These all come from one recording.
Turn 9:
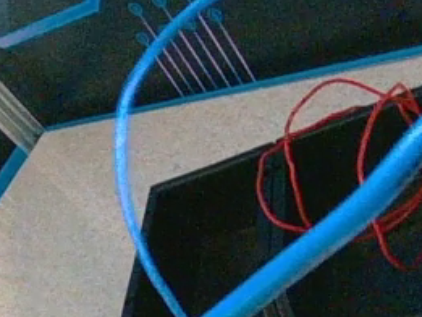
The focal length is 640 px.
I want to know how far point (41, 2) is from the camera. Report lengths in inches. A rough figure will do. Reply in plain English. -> 31 in from the camera.
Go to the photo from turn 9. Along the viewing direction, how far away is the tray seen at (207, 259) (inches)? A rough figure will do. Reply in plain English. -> About 22 in from the camera.
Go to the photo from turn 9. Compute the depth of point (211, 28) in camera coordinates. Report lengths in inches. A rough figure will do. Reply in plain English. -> 29 in, roughly.
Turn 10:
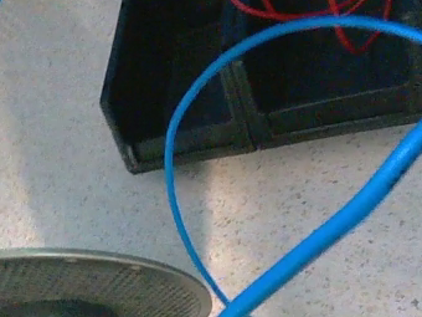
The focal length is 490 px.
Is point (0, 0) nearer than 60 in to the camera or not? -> Yes.
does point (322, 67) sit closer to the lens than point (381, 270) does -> No.
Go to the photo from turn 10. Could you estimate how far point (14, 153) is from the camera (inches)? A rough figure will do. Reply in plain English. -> Estimated at 23 in.
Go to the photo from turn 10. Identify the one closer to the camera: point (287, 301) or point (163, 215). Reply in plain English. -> Closer: point (287, 301)
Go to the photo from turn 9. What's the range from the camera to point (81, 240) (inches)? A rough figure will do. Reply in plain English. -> Roughly 28 in from the viewpoint.
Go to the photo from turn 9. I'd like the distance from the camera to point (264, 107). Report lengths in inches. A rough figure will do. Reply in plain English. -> Depth: 28 in.
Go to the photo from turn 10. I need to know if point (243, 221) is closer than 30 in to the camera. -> Yes.
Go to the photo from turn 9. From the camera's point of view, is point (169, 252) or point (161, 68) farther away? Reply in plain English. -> Point (161, 68) is the more distant one.
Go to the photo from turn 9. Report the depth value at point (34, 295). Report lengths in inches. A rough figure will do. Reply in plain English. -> Point (34, 295) sits about 27 in away.
